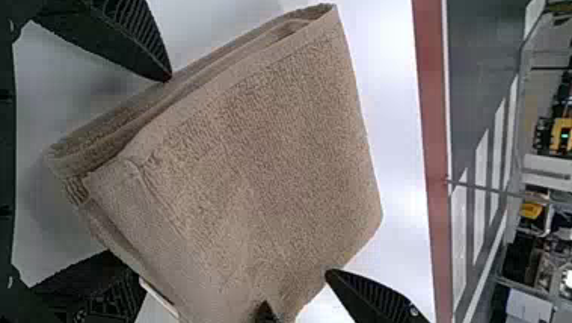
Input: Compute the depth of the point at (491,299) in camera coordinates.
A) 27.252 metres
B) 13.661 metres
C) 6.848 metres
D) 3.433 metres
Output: C)
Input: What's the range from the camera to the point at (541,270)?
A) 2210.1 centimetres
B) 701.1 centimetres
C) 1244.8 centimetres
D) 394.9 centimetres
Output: B)
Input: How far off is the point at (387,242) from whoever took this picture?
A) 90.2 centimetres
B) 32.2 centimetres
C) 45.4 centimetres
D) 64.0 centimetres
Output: C)
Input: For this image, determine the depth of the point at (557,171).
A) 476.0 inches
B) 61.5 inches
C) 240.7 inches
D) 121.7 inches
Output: C)
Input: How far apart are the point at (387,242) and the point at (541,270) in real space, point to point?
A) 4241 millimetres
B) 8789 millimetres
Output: B)
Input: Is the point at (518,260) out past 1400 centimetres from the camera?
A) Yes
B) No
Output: B)
